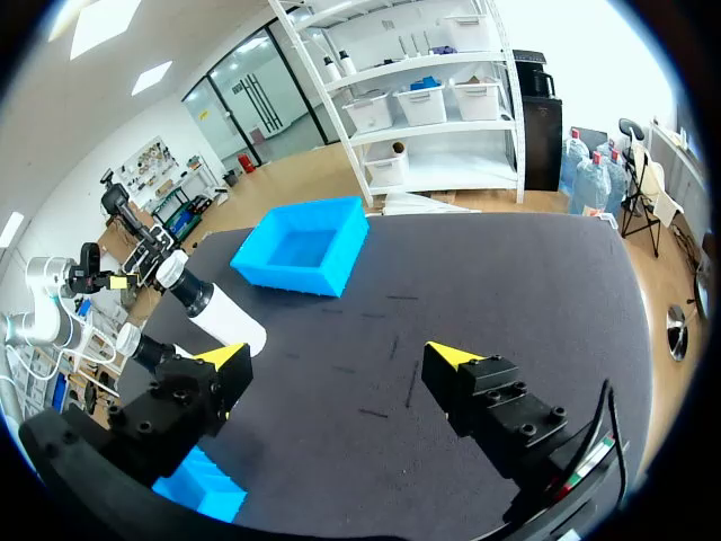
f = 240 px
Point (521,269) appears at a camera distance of 27.1 centimetres.
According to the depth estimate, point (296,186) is 276.3 centimetres from the camera.
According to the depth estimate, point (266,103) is 309.7 centimetres from the camera.
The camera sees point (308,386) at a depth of 28.5 centimetres.
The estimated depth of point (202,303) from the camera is 26.4 centimetres.
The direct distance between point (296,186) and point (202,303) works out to 272.4 centimetres.
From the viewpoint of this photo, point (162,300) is 62.3 centimetres away.
